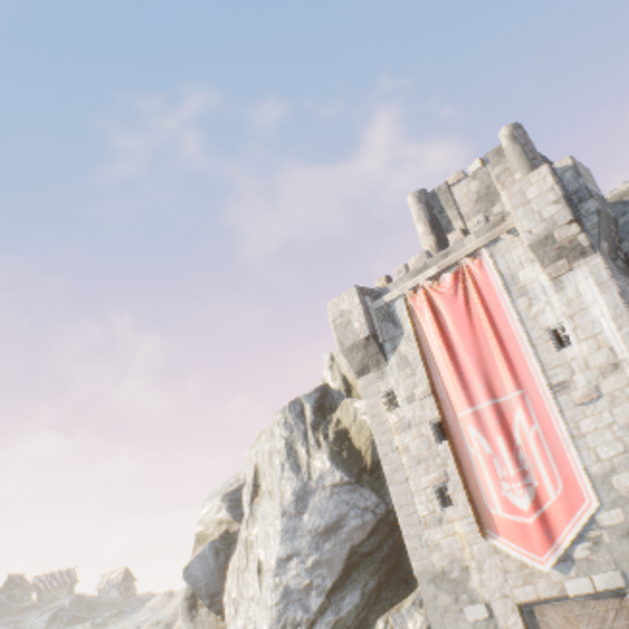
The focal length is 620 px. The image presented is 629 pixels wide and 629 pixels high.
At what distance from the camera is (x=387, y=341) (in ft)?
69.6

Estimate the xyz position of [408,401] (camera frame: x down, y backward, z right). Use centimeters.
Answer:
(282, -2040, 308)

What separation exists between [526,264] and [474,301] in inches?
74.7

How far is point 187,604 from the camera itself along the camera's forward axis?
33.3 meters

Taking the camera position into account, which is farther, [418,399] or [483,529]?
[418,399]

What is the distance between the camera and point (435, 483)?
760 inches

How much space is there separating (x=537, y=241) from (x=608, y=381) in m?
4.21

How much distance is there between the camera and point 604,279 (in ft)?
54.2

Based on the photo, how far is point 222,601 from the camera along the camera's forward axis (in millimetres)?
30275

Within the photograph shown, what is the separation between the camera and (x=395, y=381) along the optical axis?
20.8 meters

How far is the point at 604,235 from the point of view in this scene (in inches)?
675

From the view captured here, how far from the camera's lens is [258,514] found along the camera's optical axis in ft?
87.1

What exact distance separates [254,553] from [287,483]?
3645 millimetres

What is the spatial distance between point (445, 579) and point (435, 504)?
6.99 ft

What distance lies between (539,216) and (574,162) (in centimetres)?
184

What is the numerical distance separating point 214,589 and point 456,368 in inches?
735

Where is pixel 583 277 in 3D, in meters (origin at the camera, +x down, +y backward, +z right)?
(-1.01, -16.95, 7.34)

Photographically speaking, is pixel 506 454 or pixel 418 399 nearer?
pixel 506 454

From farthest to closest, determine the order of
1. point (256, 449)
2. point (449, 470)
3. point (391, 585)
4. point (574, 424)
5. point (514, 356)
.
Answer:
point (256, 449) > point (391, 585) > point (449, 470) > point (514, 356) > point (574, 424)

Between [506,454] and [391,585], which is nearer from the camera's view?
[506,454]

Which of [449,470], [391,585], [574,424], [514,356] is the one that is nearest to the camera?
[574,424]

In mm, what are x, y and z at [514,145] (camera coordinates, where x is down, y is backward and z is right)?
(-6628, -23979, 7801)

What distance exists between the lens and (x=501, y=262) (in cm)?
1867
